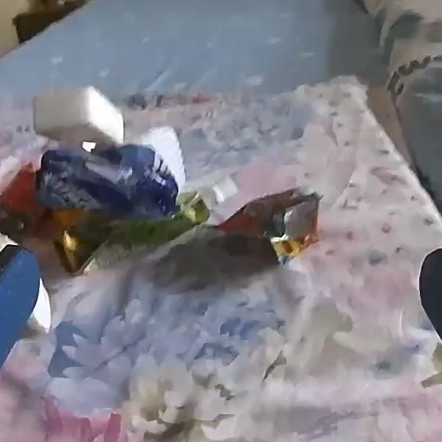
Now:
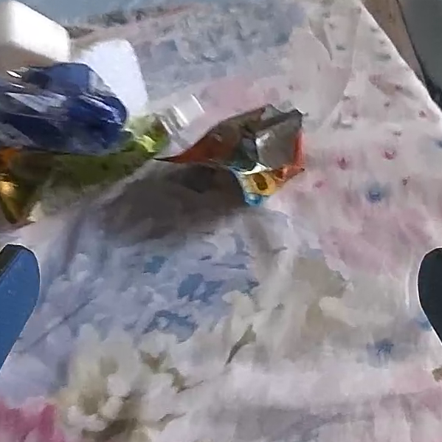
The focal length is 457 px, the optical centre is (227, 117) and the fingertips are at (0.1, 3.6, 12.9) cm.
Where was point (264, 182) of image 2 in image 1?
[290, 247]
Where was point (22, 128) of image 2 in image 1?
[94, 194]
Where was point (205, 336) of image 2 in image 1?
[245, 361]
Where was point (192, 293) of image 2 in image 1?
[232, 330]
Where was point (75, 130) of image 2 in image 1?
[142, 200]
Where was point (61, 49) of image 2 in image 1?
[119, 130]
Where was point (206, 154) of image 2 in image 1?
[243, 225]
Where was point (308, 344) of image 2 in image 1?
[325, 365]
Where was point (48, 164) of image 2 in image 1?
[108, 226]
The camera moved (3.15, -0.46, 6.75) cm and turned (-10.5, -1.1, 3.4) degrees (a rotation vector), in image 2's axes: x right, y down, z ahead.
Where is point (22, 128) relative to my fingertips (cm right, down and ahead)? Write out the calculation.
Match in image 1: (94, 194)
Lens distortion: too large to triangulate
Depth ≈ 23.3 cm
Right of the camera ≈ -11.3 cm
Down from the camera ≈ 0.6 cm
Offset = (right, down, depth) - fingertips = (-11.3, 0.6, 23.3) - (0.1, 3.6, 12.9) = (-11.4, -3.0, 10.4) cm
Between the fingers? no
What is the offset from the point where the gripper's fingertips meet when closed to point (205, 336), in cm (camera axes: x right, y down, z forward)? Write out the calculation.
Match in image 1: (245, 361)
Lens distortion: too large to triangulate
Depth ≈ 18.4 cm
Right of the camera ≈ -1.0 cm
Down from the camera ≈ 9.6 cm
Offset = (right, down, depth) - fingertips = (-1.0, 9.6, 18.4) - (0.1, 3.6, 12.9) = (-1.1, 6.0, 5.5) cm
Between the fingers? no
